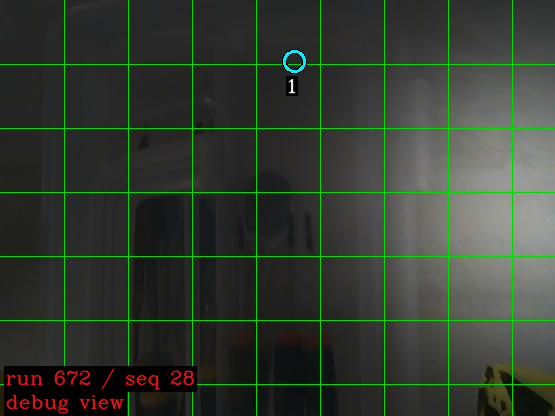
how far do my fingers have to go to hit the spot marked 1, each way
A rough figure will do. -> right 2 cm / up 5 cm / forward 22 cm
